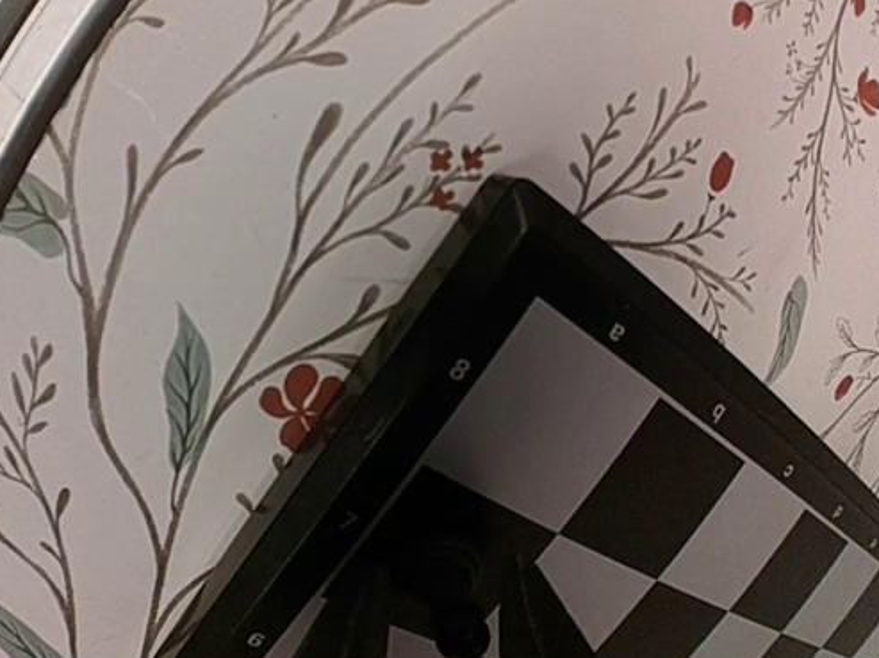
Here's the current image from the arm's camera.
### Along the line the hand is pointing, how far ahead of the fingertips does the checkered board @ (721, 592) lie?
Approx. 1.4 cm.

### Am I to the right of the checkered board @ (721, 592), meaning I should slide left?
No

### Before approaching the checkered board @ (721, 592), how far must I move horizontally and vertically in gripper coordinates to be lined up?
6.7 cm to the right, then 3.1 cm down.

